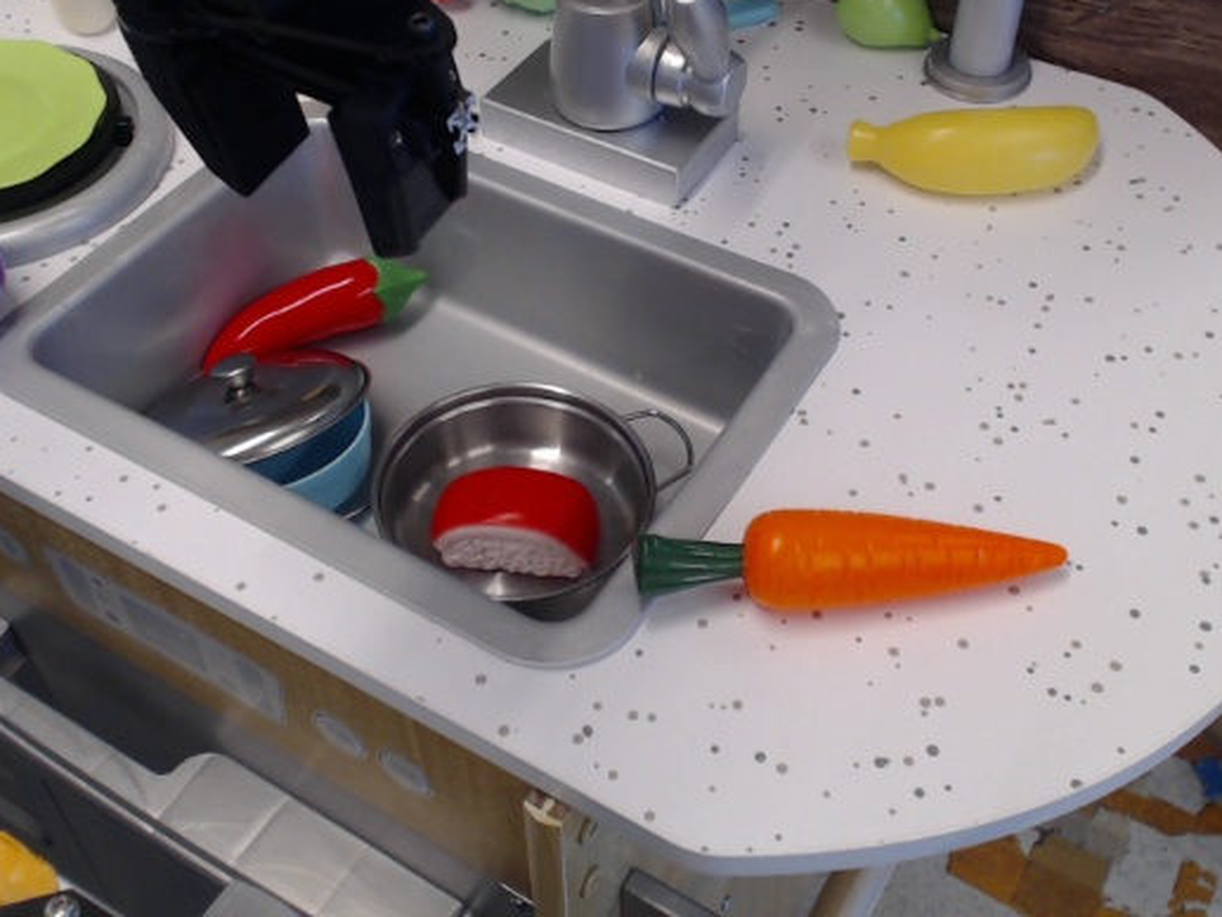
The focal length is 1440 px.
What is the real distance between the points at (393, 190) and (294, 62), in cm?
3.6
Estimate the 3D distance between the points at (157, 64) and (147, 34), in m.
0.008
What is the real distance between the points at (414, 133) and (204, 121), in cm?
6.7
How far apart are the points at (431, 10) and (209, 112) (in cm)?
8.1
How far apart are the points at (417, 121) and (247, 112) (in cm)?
7.3
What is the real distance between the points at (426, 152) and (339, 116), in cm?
2.2
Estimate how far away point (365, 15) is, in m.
0.30
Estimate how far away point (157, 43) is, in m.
0.33
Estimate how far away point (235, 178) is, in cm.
36.3
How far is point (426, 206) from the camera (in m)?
0.34
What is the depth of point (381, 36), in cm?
29.1
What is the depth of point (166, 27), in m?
0.33
